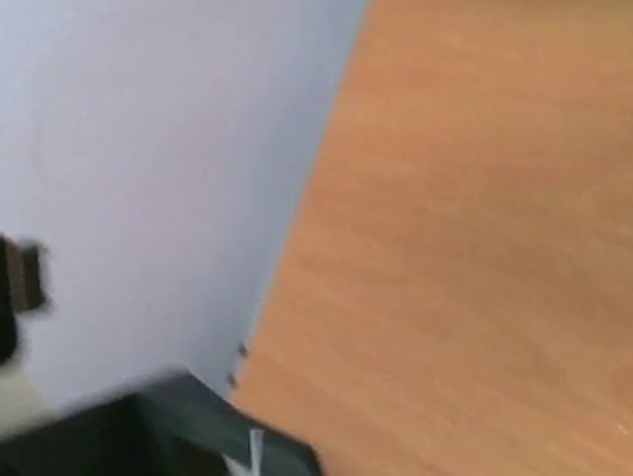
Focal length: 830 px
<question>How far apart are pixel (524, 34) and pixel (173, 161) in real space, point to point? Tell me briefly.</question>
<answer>A straight line from pixel (524, 34) to pixel (173, 161) would be 32.8 cm long.</answer>
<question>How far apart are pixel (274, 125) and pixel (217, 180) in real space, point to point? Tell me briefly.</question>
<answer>A straight line from pixel (274, 125) to pixel (217, 180) would be 7.5 cm long.</answer>
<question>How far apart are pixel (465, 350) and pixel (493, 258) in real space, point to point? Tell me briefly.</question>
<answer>A straight line from pixel (465, 350) to pixel (493, 258) would be 5.9 cm long.</answer>
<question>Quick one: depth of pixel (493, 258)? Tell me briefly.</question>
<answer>The estimated depth of pixel (493, 258) from the camera is 51.5 cm.</answer>
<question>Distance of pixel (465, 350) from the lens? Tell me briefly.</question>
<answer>Along the camera's viewing axis, pixel (465, 350) is 51.2 cm out.</answer>
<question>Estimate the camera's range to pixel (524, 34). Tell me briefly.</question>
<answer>Relative to the camera, pixel (524, 34) sits at a depth of 55.0 cm.</answer>
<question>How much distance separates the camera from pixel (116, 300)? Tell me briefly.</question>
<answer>The range from the camera to pixel (116, 300) is 73.6 cm.</answer>
